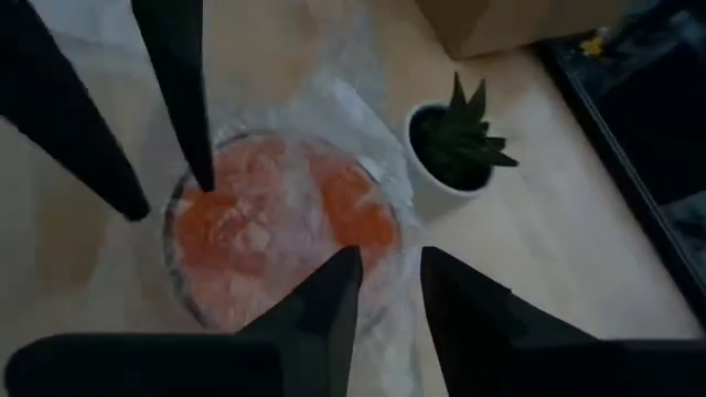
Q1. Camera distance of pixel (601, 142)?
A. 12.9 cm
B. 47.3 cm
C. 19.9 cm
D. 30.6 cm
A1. B

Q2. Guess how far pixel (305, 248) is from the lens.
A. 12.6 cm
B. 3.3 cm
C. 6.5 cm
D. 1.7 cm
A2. A

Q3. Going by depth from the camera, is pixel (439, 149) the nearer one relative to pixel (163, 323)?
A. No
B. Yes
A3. A

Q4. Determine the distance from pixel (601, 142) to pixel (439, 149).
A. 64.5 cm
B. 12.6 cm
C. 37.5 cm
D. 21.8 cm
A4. C

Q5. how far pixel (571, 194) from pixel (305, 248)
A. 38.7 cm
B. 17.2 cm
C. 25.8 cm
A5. A

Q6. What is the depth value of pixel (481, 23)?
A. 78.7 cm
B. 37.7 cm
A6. B

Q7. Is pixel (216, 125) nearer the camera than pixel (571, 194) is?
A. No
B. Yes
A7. B

